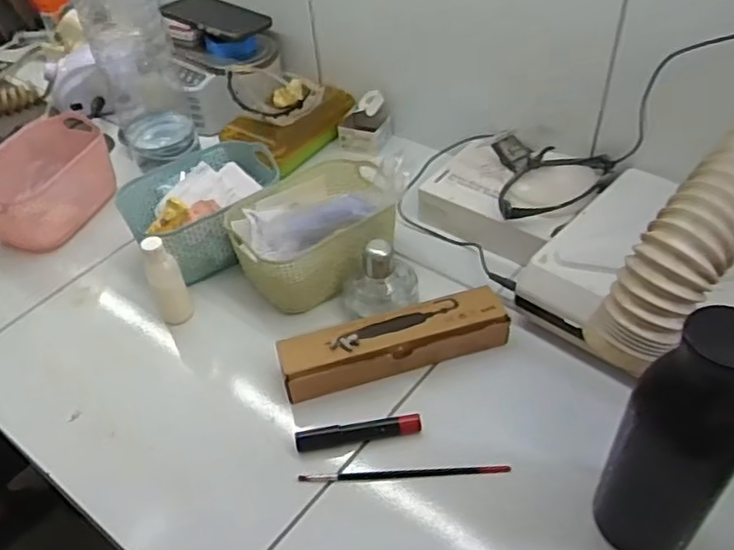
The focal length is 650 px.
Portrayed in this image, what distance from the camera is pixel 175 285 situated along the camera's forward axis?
643 mm

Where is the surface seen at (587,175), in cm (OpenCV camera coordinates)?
(23.1, -10.3, 70.3)

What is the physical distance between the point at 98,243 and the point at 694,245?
2.130 ft

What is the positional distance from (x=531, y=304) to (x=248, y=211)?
0.959 ft

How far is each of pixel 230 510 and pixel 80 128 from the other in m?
0.58

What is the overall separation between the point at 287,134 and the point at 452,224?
248mm

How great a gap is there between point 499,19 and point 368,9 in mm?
177

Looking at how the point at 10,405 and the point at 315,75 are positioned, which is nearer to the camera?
the point at 10,405

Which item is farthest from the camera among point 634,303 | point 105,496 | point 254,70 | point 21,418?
point 254,70

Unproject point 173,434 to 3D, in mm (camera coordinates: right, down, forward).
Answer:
(-178, 146, 587)

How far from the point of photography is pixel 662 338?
1.435 feet

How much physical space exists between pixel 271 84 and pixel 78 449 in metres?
0.52

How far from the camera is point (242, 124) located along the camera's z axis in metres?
0.86

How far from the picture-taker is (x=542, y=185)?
70.1cm

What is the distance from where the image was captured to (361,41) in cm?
85.9

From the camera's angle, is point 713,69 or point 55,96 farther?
point 55,96

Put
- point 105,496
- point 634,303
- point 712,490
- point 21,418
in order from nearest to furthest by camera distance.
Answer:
point 712,490 → point 634,303 → point 105,496 → point 21,418

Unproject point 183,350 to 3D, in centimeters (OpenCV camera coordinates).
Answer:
(-18.5, 7.7, 65.0)

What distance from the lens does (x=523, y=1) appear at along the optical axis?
2.308 feet

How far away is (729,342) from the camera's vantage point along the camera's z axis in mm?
356

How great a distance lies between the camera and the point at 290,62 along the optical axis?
3.066 feet

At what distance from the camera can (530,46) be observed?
724mm

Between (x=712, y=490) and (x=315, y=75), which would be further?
(x=315, y=75)
